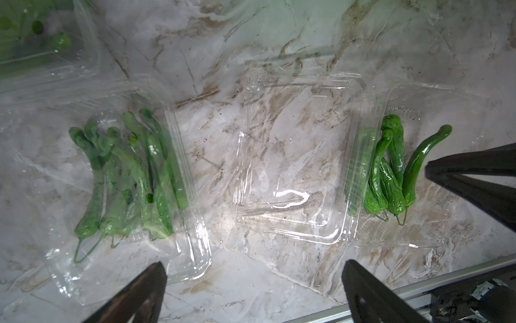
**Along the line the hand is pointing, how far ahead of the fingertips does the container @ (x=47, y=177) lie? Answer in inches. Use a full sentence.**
For the fingertips to be even with the container @ (x=47, y=177), the arm must advance 4.3 in.

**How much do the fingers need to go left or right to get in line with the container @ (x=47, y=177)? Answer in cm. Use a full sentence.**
I need to move sideways to line up with the container @ (x=47, y=177), and the move is 22.6 cm left.

